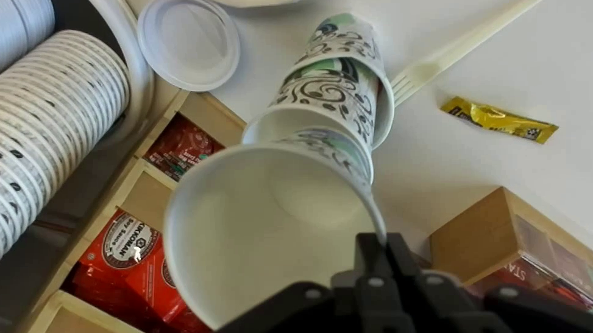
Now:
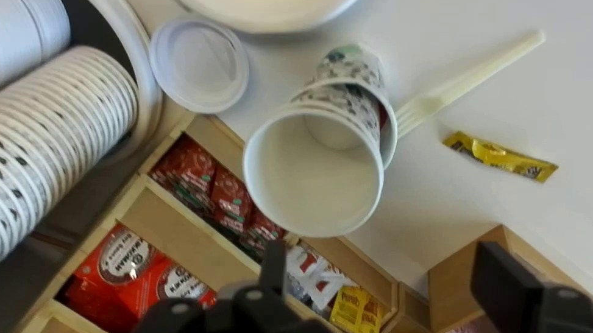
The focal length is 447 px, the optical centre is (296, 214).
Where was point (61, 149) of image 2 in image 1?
[55, 138]
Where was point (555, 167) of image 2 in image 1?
[555, 128]
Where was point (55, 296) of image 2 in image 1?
[62, 285]
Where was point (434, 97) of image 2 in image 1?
[431, 63]
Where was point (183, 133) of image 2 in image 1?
[177, 113]
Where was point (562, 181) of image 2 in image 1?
[562, 141]
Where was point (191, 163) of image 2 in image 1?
[188, 143]
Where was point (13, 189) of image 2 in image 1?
[11, 183]
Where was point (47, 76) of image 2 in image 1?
[34, 64]
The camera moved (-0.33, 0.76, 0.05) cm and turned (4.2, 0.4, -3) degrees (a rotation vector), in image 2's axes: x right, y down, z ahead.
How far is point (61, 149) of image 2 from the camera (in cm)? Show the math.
Same point in image 1: (55, 138)
Lens distortion: small
With the camera's turn undone = (55, 138) rotated by (-4.2, -0.4, 3) degrees = (57, 159)
Parallax in y = 159 − 149 = 10 px
Pixels from centre = 159 − 214 = -55 px
Depth = (focal length × move down − pixels from centre × move ahead) ÷ parallax = (447 × 0.76 − (-55) × 0.05) ÷ 10 = (339.72 − (-2.75)) ÷ 10 = 342.47 ÷ 10 = 34.2 cm
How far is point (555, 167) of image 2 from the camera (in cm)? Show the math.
Same point in image 1: (555, 128)
Lens distortion: small
With the camera's turn undone = (555, 128) rotated by (-4.2, -0.4, 3) degrees = (551, 175)
Parallax in y = 175 − 167 = 8 px, too small to triangulate
Depth by eye ≈ 42.3 cm
